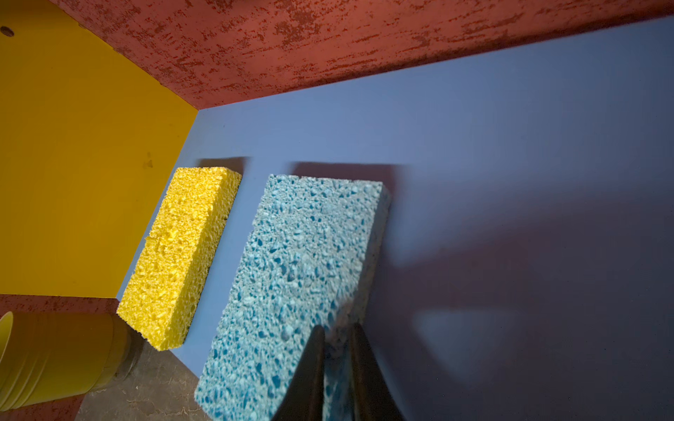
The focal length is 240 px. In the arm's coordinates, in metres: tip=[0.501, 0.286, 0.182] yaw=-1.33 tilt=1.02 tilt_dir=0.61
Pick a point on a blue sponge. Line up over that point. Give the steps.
Blue sponge: at (291, 284)
Going straight down, the gripper lands at: (330, 339)
Gap right in the image ≈ -0.019 m
Gap up in the image ≈ 0.021 m
Image right, in the arm's axes = (cos(yaw), sin(yaw)) = (cos(-1.33), sin(-1.33)) = (0.238, -0.971)
Image up, in the arm's axes = (-sin(yaw), cos(yaw)) = (0.971, 0.238)
Move = gap right × image right + gap up × image up = -0.019 × (0.238, -0.971) + 0.021 × (0.971, 0.238) = (0.016, 0.023) m
New position = tip + move = (0.501, 0.286) + (0.016, 0.023) = (0.517, 0.309) m
Distance to move = √(0.016² + 0.023²) = 0.028 m
Lined up to begin with (within 0.02 m)? 0.028 ≥ 0.02, so no
